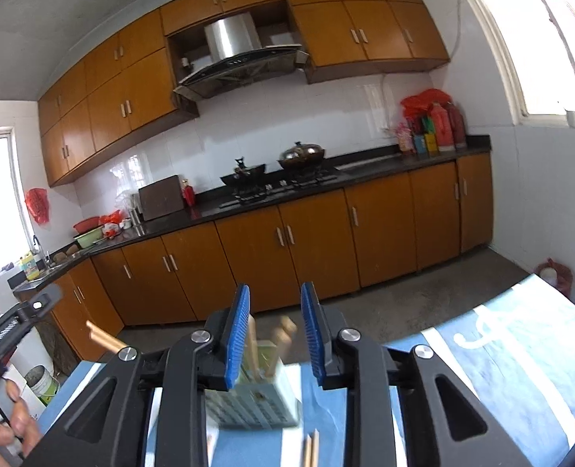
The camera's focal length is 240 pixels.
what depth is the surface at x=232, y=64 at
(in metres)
About 1.21 m

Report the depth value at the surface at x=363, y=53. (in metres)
About 1.24 m

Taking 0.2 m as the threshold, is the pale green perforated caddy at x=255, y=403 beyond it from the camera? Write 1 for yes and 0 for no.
1

